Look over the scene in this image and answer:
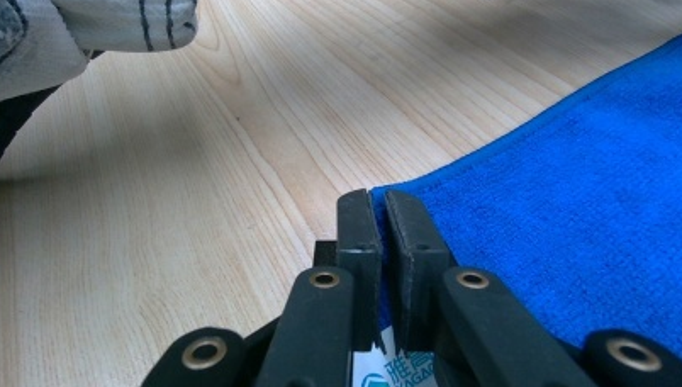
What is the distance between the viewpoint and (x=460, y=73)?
0.618ft

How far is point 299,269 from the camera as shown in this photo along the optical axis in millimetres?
135

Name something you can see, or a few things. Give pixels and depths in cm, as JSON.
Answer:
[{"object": "blue cloth", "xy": [598, 216], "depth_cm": 13.2}]

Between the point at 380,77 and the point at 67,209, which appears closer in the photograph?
the point at 67,209

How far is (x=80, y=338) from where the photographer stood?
128 millimetres

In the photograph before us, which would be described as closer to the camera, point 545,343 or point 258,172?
point 545,343

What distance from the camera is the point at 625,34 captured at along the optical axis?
0.193 metres

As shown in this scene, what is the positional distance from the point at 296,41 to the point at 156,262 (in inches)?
5.84

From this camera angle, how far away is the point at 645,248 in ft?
0.405

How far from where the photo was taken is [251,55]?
0.713ft

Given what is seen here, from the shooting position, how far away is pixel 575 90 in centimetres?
17.3

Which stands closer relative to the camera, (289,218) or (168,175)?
(289,218)

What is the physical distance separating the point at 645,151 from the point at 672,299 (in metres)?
0.065

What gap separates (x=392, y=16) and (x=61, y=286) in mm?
218

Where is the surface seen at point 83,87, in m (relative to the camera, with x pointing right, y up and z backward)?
(-0.152, 0.063, -0.217)

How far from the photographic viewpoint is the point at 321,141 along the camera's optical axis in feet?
0.561

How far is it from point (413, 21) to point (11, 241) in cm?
23.1

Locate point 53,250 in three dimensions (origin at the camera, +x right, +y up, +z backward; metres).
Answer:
(-0.119, -0.024, -0.151)
